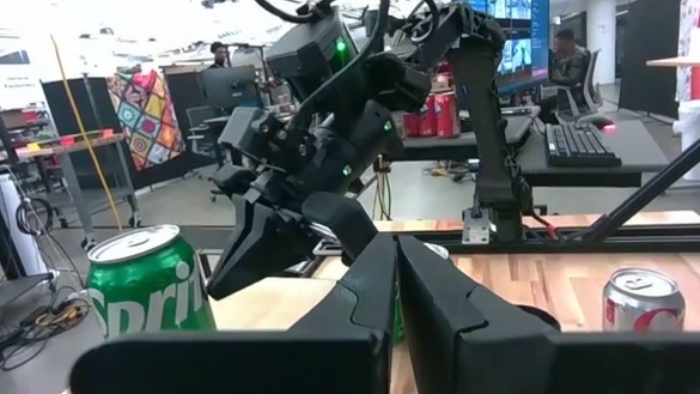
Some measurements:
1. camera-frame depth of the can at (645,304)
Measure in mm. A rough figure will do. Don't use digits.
three hundred fifty millimetres
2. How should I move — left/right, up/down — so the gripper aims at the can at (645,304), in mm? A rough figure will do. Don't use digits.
right by two hundred fifty millimetres, down by one hundred sixty-nine millimetres
